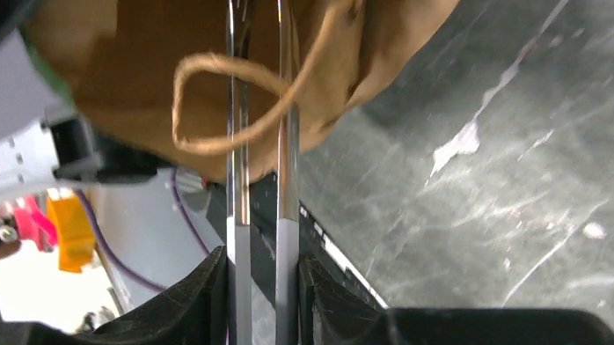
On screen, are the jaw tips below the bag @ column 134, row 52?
Yes
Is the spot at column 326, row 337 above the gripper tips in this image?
No
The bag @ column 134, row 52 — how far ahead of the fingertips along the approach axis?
0.096 m
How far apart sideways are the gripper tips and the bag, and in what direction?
Left by 0.067 m
